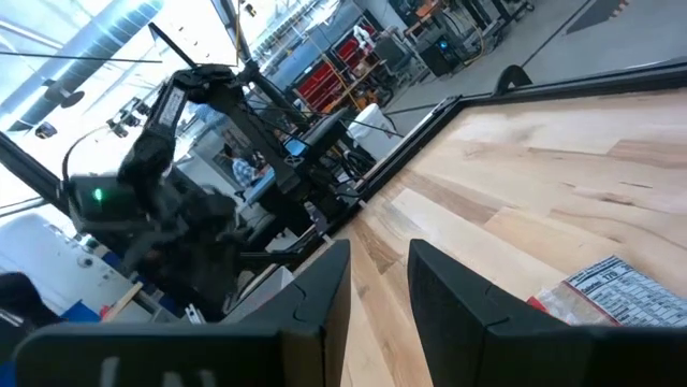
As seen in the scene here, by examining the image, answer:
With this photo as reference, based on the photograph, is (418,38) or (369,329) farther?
(418,38)

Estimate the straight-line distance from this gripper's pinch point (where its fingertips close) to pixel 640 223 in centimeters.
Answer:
29.9

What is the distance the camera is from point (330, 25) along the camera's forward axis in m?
4.67

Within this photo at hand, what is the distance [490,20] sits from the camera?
4105 millimetres

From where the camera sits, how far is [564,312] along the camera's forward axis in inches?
9.63

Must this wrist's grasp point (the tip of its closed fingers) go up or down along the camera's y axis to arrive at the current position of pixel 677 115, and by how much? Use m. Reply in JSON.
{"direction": "up", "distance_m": 0.099}

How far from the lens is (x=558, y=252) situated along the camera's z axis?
325 millimetres

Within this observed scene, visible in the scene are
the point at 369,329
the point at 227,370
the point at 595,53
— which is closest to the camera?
the point at 227,370

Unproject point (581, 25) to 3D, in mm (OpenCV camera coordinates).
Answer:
(2013, -1440, 2913)

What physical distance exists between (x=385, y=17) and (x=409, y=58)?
0.63 m

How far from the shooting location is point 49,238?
3.66 meters

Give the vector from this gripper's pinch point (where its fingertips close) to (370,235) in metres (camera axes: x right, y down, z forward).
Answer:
(0.041, 0.064, 0.580)

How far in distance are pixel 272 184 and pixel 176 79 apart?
83.9cm

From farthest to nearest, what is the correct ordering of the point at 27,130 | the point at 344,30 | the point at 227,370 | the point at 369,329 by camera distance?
the point at 344,30 → the point at 27,130 → the point at 369,329 → the point at 227,370

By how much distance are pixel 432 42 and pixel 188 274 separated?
175.94 inches

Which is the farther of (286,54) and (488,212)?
(286,54)

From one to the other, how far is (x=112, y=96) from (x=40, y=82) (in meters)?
0.67

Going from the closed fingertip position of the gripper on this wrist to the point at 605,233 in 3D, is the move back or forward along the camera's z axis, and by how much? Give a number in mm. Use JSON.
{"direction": "forward", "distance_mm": 195}

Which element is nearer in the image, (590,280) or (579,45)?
(590,280)

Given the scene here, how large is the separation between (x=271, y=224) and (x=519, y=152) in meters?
1.13

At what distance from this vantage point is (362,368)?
385 mm

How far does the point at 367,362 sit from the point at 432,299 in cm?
34.7

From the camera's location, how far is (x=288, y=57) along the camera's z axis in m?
4.66

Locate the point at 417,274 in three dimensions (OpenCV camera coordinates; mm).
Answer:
(19, 21, 92)

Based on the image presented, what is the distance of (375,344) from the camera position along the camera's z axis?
1.328ft

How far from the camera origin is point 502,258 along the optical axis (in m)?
0.37

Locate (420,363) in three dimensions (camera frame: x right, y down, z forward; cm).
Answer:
(7.2, 16.3, 33.1)
